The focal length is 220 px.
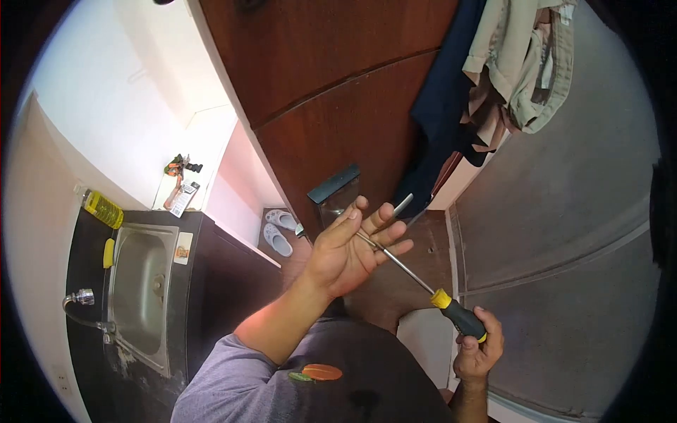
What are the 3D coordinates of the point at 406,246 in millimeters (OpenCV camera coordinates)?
(85, 39, 254)

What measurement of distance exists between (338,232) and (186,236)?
1.493 feet

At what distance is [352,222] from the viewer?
0.867 feet

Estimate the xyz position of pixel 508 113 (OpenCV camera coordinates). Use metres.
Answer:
(0.283, -0.165, 0.243)

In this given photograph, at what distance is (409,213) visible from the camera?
1.964 feet

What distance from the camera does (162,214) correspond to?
49.9cm

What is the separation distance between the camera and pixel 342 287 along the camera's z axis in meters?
0.26

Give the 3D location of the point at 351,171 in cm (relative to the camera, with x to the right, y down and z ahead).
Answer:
(2.0, -5.4, 27.3)

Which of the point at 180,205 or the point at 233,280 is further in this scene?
the point at 233,280

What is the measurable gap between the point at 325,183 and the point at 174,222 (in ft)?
1.65

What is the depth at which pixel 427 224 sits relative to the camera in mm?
1356

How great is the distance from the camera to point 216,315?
21.96 inches

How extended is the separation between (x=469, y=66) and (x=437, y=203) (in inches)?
52.10

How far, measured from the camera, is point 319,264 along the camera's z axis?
0.817 ft

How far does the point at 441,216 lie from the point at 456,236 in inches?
9.51

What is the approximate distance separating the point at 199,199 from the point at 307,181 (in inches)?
16.49

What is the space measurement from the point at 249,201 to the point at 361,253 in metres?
1.12

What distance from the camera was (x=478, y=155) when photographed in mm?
569

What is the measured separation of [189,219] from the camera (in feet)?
1.59
